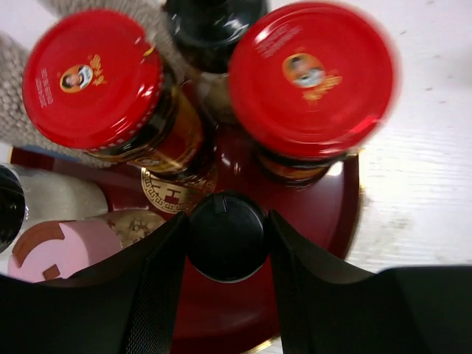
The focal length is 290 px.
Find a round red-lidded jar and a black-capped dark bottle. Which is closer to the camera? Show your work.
Round red-lidded jar: at (312, 70), depth ~ 11.4 cm
Black-capped dark bottle: at (207, 29), depth ~ 14.7 cm
Compare the depths: 11.4 < 14.7
Closer: round red-lidded jar
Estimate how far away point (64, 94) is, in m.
0.126
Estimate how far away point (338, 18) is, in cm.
11.5
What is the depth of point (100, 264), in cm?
8.4
